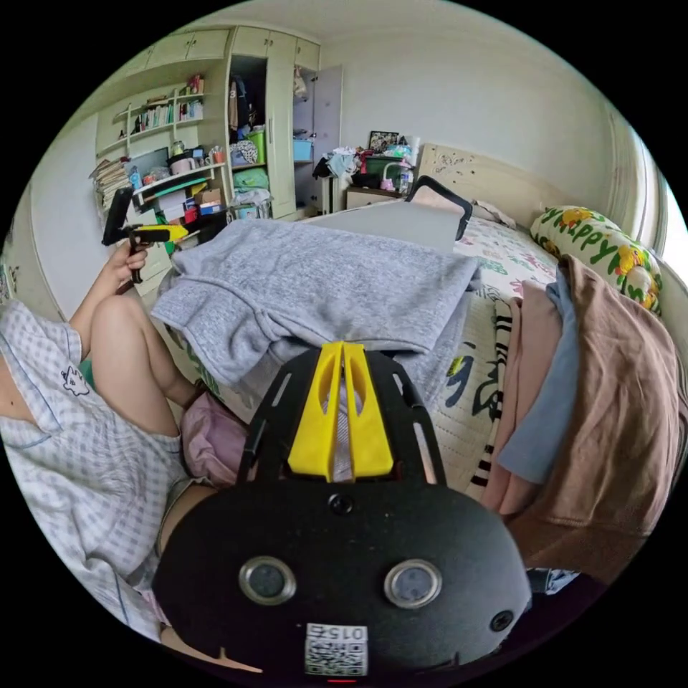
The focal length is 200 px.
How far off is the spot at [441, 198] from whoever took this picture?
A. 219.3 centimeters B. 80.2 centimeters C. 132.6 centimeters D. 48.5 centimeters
C. 132.6 centimeters
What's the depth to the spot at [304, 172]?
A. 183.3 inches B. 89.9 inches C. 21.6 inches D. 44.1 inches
B. 89.9 inches
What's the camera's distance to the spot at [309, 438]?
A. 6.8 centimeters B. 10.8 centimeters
A. 6.8 centimeters
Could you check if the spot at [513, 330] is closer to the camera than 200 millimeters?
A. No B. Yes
A. No
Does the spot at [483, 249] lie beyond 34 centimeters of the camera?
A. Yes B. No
A. Yes
